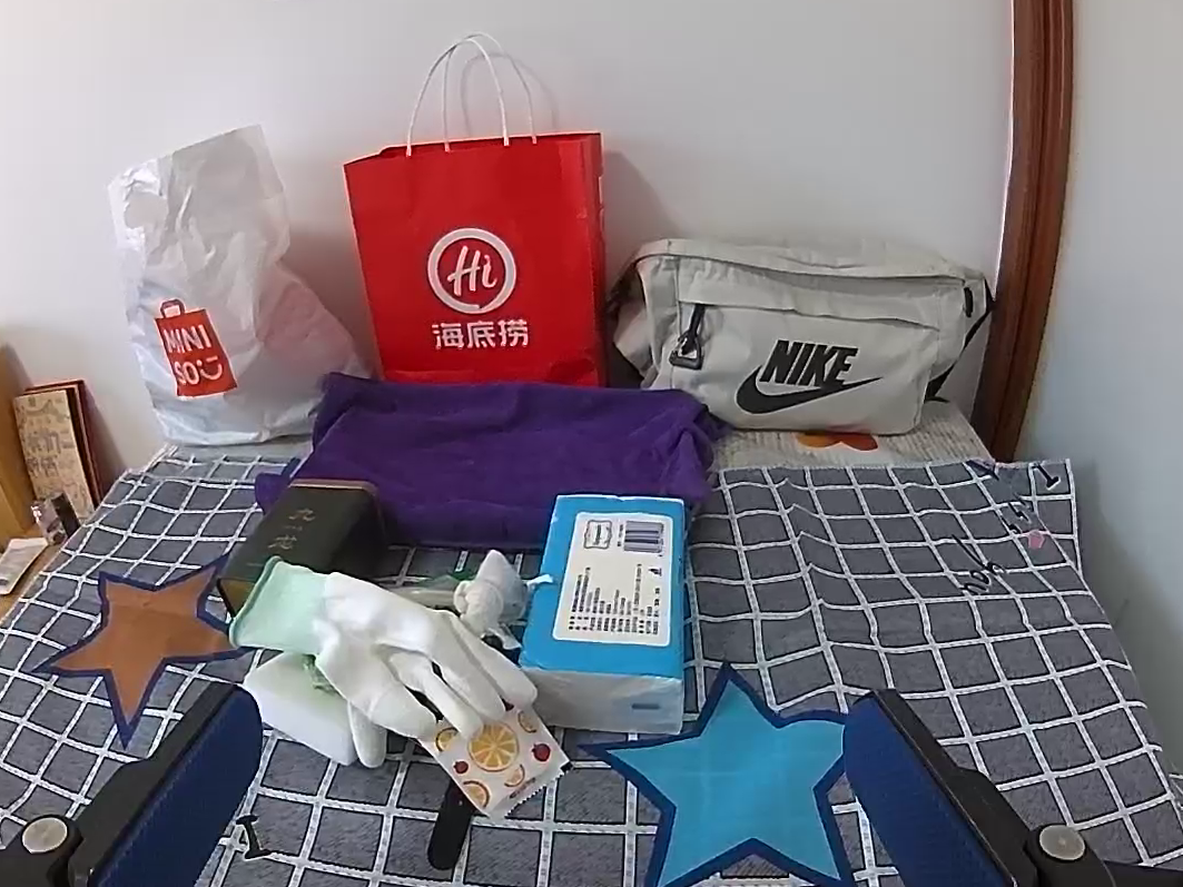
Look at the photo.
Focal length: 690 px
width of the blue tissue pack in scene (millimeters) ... 89
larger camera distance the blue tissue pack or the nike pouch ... nike pouch
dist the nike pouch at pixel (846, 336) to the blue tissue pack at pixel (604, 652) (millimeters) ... 416
